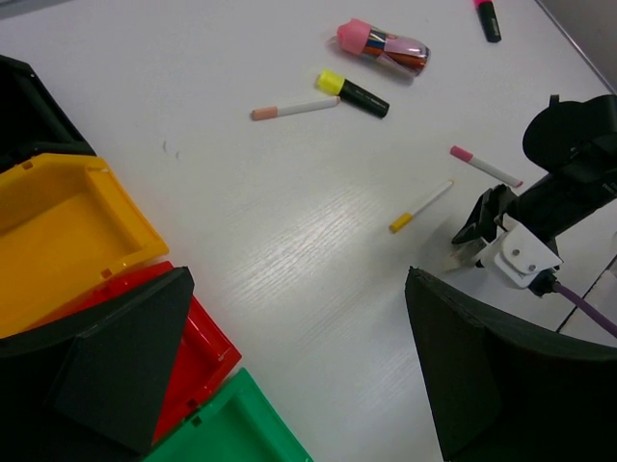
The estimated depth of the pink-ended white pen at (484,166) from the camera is 55.5 cm.
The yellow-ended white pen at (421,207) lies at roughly 50.1 cm from the camera.
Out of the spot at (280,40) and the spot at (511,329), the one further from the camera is the spot at (280,40).
